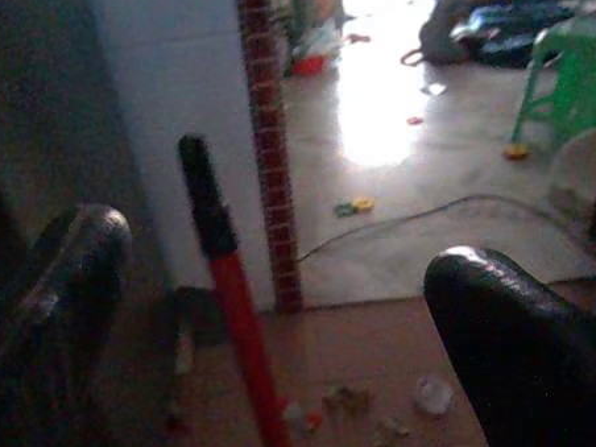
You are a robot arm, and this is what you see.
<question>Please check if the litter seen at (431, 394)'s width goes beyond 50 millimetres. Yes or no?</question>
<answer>Yes</answer>
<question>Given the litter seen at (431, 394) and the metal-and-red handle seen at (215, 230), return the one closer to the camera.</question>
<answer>the metal-and-red handle</answer>
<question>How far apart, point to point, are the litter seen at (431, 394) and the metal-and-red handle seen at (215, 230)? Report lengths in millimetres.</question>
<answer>Best guess: 975 millimetres.</answer>
